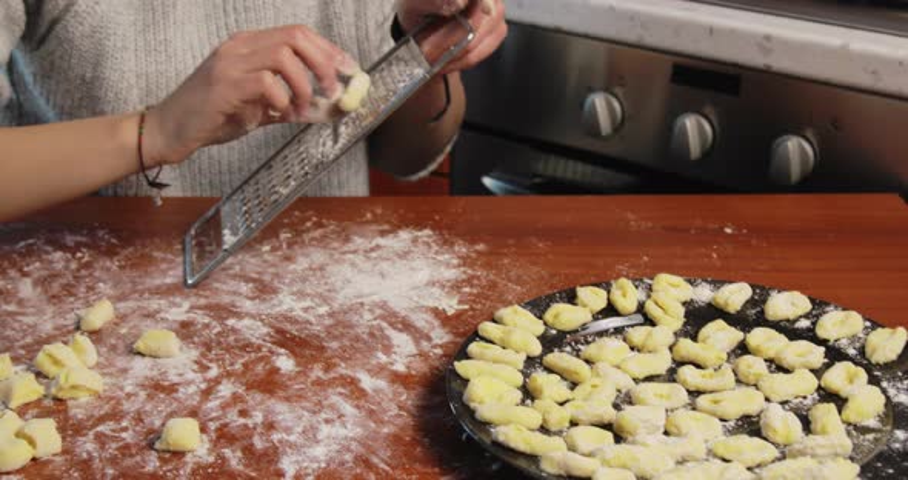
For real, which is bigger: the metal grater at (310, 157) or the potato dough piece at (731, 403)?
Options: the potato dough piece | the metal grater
the metal grater
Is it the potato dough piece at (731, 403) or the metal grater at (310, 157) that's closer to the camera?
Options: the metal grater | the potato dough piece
the potato dough piece
